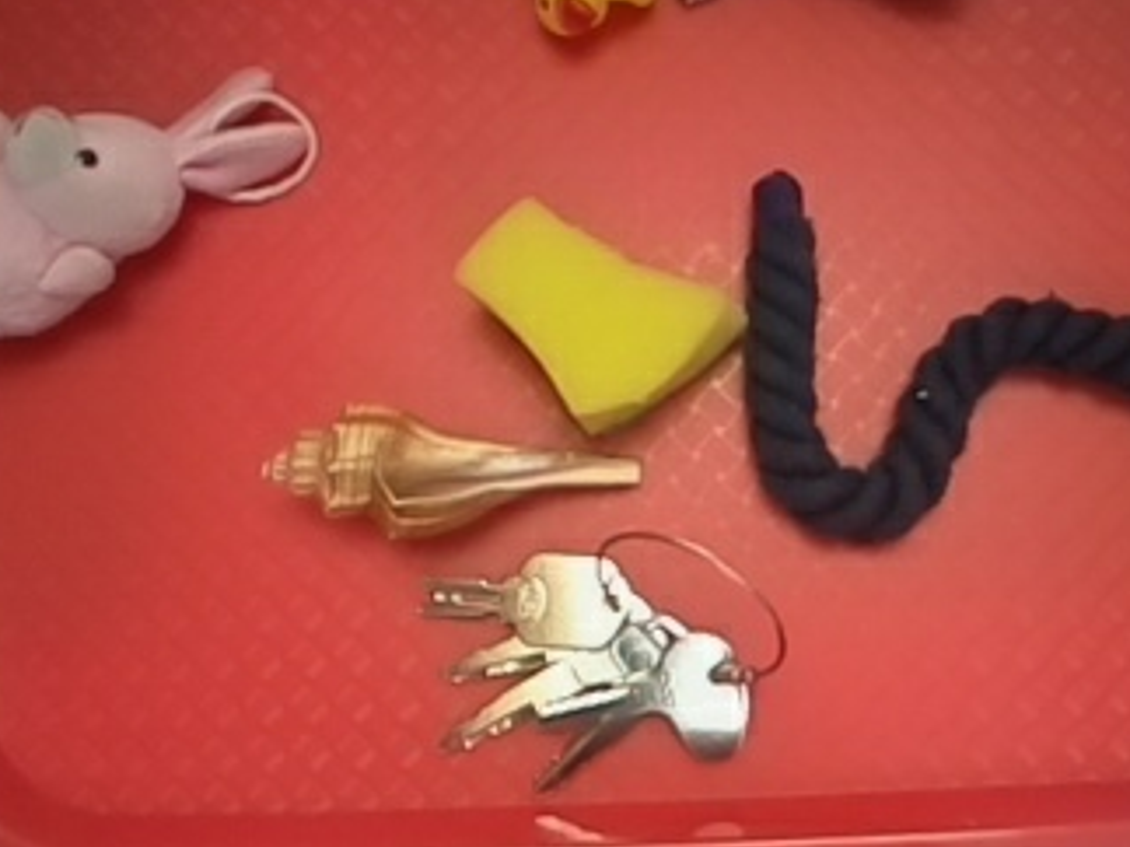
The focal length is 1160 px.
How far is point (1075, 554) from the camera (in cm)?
28.9
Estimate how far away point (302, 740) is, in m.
0.281
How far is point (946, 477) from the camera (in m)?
0.284
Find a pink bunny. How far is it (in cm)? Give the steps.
Position in the image: (22, 236)
Opposite edges: (24, 116), (114, 275)
Apparent span = √((114 - 24)² + (275 - 116)²) = 183 px
True span ≈ 4.0 cm
Distance = focal length × true span / apparent span = 1160 × 4.0 / 183 = 25.4 cm
